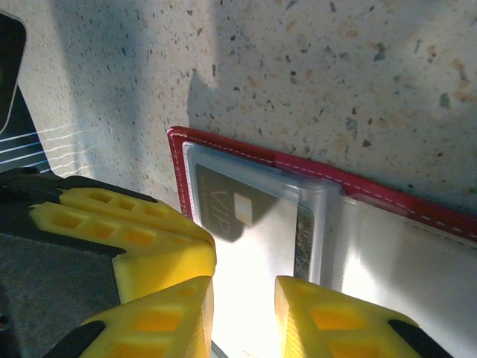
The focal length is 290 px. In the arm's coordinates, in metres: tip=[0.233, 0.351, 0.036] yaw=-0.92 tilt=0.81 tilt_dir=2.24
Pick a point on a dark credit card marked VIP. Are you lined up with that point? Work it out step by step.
Dark credit card marked VIP: at (246, 224)
Going straight down, the gripper lands at: (282, 261)
Offset right in the image ≈ -0.018 m
Offset up in the image ≈ 0.008 m
Image right, in the arm's axes = (cos(yaw), sin(yaw)) = (cos(-0.92), sin(-0.92)) = (0.606, -0.796)
Image up, in the arm's axes = (-sin(yaw), cos(yaw)) = (0.796, 0.606)
Move = offset right × image right + offset up × image up = -0.018 × (0.606, -0.796) + 0.008 × (0.796, 0.606) = (-0.005, 0.019) m
Target = tip + move = (0.233, 0.351) + (-0.005, 0.019) = (0.228, 0.370) m
Distance to move = √((-0.005)² + 0.019²) = 0.01965 m
Lined up (within 0.02 m)? 0.01965 < 0.02, so yes
